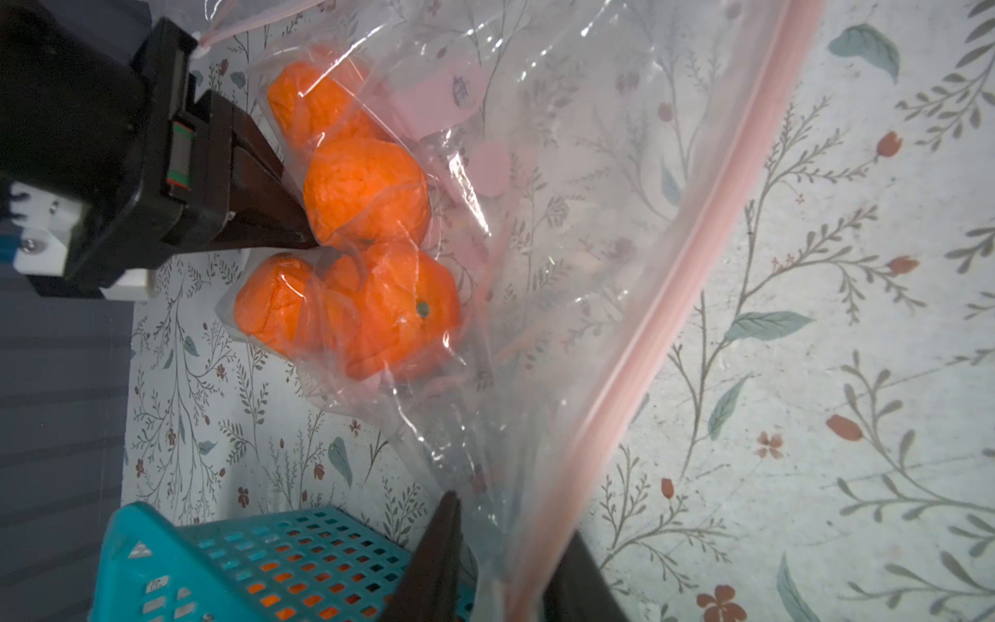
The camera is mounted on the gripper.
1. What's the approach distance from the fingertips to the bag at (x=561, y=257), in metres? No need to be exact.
0.12 metres
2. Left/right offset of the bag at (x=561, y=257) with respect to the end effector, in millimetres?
34 millimetres to the right
